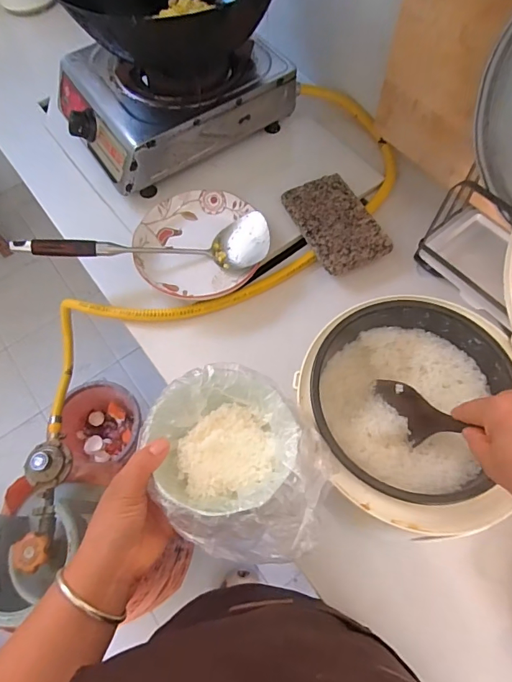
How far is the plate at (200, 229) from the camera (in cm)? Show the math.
Edge pixels: (134, 264), (259, 264)
Actual size ≈ 20.2 cm
Size in the image = 259 - 134 = 125 px
Focal length ≈ 430 px
Distance = focal length × actual size / size in the image = 430 × 20.2 / 125 = 69.5 cm
